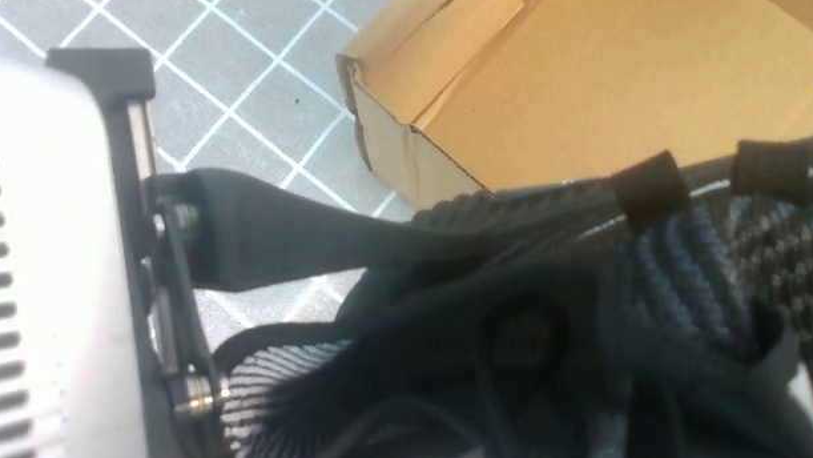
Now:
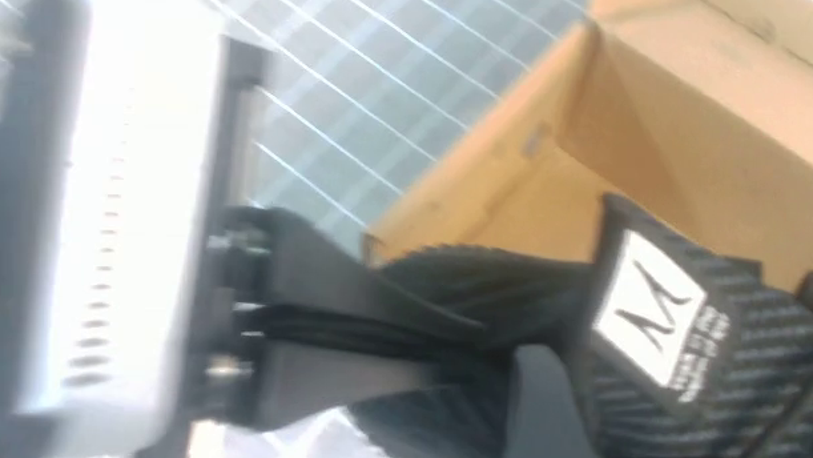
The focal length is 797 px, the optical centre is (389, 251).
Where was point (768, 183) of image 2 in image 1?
out of view
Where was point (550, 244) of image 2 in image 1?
[614, 44]
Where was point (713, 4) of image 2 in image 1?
out of view
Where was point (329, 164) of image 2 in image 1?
out of view
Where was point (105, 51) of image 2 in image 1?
out of view
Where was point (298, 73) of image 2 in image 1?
out of view
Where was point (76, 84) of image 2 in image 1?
out of view
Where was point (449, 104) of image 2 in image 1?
out of view
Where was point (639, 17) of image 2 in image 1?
out of view
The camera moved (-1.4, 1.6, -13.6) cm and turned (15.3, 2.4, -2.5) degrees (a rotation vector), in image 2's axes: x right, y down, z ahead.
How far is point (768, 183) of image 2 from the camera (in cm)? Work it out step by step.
Same point in image 1: out of view, so can't triangulate
Estimated depth ≈ 48.5 cm
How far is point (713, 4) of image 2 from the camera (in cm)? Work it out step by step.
Same point in image 1: out of view, so can't triangulate
Estimated depth ≈ 64.0 cm
